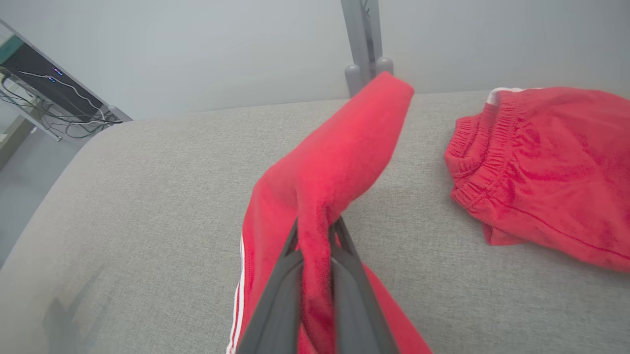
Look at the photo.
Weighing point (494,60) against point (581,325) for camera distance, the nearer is point (581,325).
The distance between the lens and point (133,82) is 74.8 cm.
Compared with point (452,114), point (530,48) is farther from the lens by 17.1 cm.
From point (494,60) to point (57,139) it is 206.4 cm.
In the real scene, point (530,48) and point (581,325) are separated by 53.1 cm, point to point.
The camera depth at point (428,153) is 25.6 cm.
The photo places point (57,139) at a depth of 135.0 cm.
